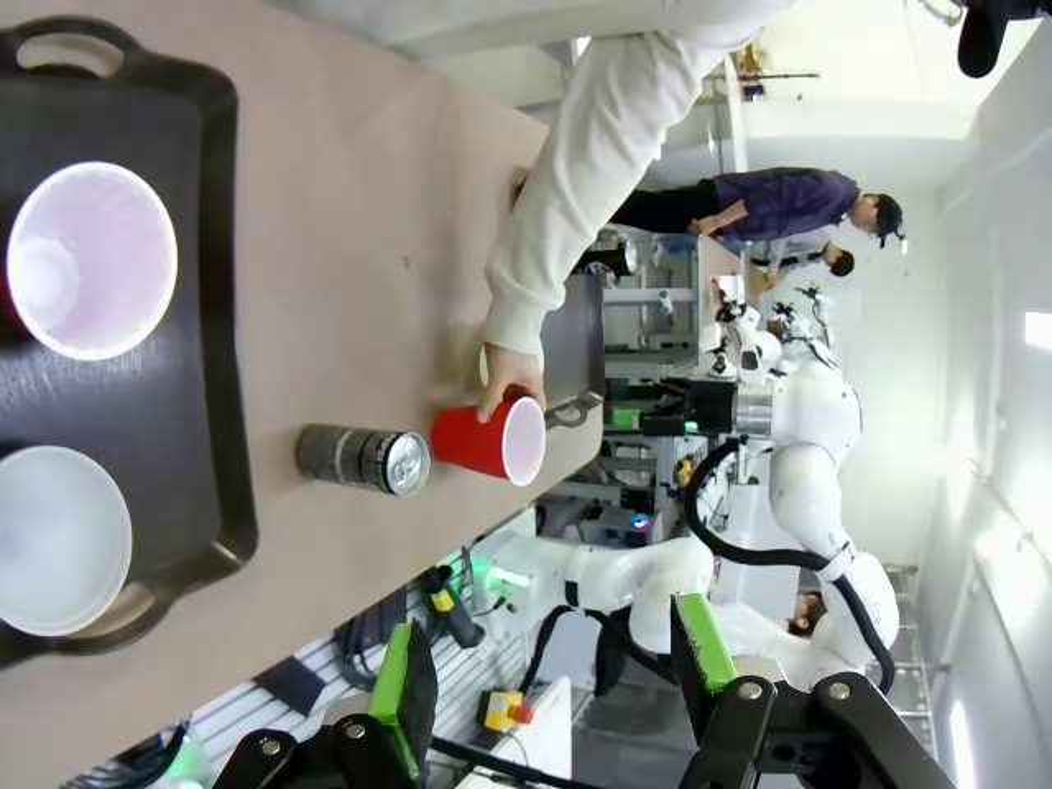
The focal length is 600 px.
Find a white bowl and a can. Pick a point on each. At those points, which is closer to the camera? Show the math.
White bowl: at (63, 510), depth ≈ 31.8 cm
Can: at (385, 461), depth ≈ 49.9 cm
Comparison: 31.8 < 49.9
Closer to the camera: white bowl
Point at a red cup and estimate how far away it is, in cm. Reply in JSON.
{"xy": [502, 447], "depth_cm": 69.8}
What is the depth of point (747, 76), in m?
4.40
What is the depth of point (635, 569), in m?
1.15
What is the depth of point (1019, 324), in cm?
303.3
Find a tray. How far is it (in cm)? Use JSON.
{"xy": [155, 411], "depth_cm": 40.3}
